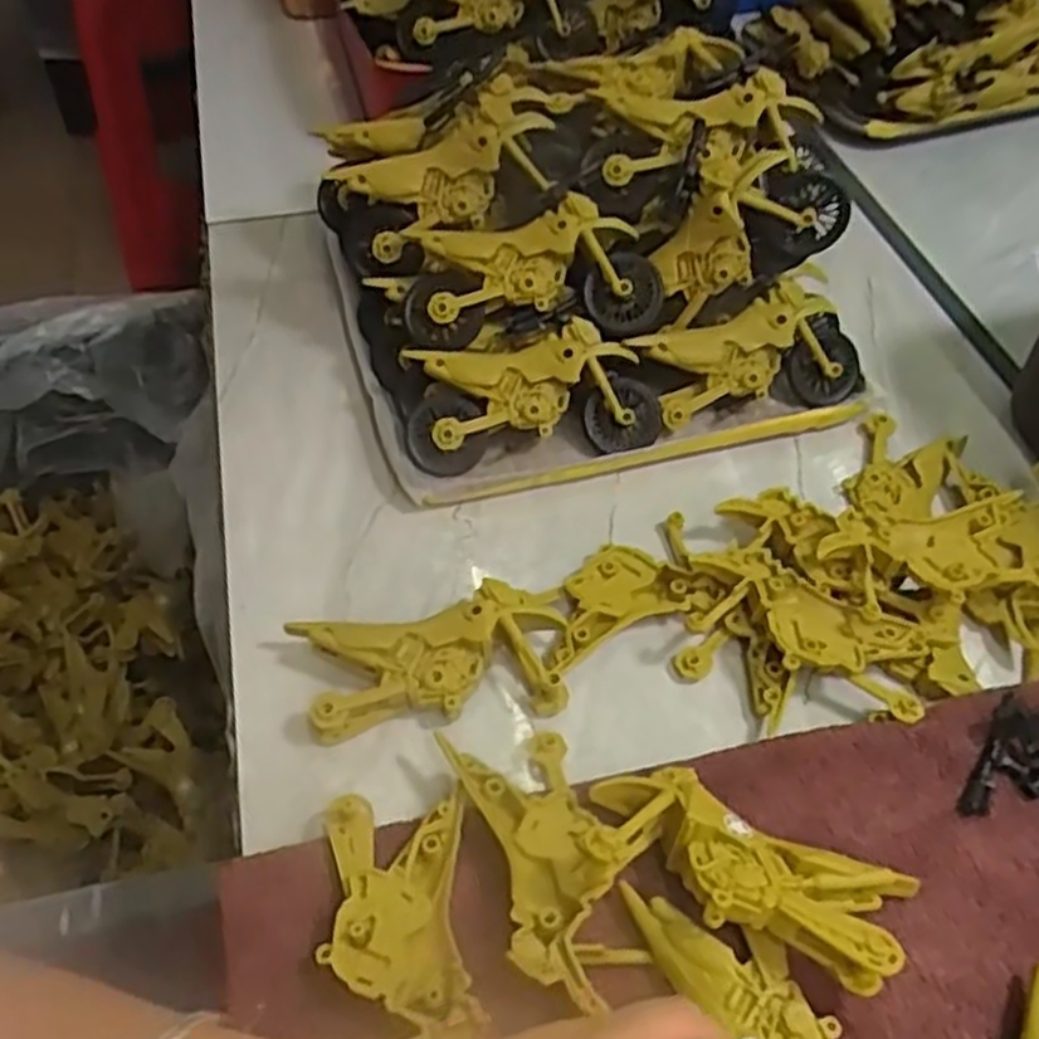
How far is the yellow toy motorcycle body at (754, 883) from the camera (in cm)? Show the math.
Opposite edges: (589, 796), (904, 950)
True size ≈ 11.3 cm
Size in the image = √((904 - 589)² + (950 - 796)²) = 351 px
Focal length ≈ 960 px
Distance = focal length · true size / size in the image = 960 · 11.3 / 351 = 30.9 cm
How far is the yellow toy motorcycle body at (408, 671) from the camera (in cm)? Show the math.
Opposite edges: (284, 630), (559, 595)
True size ≈ 10.6 cm
Size in the image = √((559 - 284)² + (630 - 595)²) = 277 px
Distance = focal length · true size / size in the image = 960 · 10.6 / 277 = 36.7 cm
